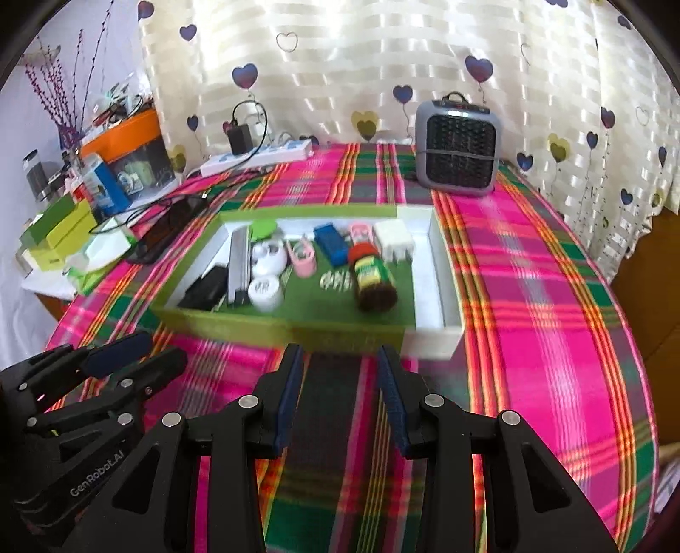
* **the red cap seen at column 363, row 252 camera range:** 205 mm
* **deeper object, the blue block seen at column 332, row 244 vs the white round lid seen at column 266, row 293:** the blue block
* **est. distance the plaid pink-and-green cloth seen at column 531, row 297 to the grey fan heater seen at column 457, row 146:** 206 mm
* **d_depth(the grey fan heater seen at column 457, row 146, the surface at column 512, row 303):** 84 mm
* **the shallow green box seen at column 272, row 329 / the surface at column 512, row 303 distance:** 196 mm
